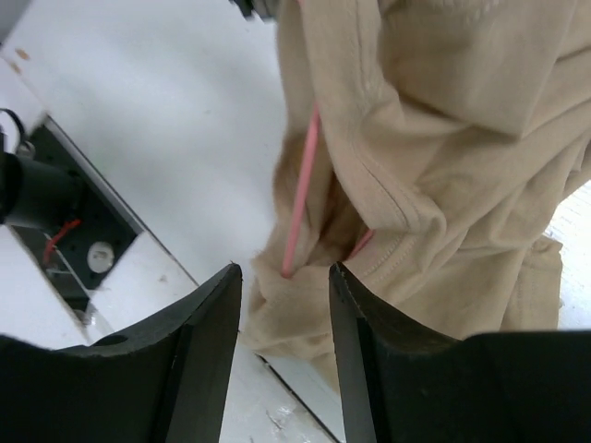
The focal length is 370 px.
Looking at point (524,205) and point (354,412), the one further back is point (524,205).
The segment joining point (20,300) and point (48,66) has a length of 276mm.
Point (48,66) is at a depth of 435mm.
